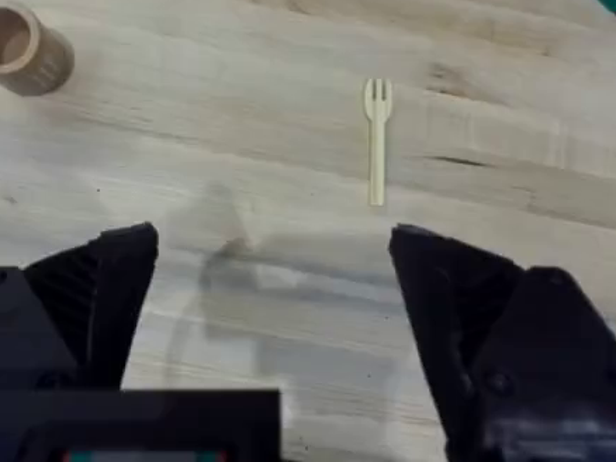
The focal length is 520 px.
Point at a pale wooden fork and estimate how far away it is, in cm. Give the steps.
Position in the image: (380, 89)
Edge pixels: (378, 79), (378, 204)
Size in pixels = 204 - 79 = 125 px
Physical size ≈ 11.1 cm
Distance = focal length × physical size / size in pixels = 520 × 11.1 / 125 = 46.2 cm
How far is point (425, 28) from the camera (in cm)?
46.4
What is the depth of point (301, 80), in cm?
45.2
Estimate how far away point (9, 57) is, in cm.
41.6
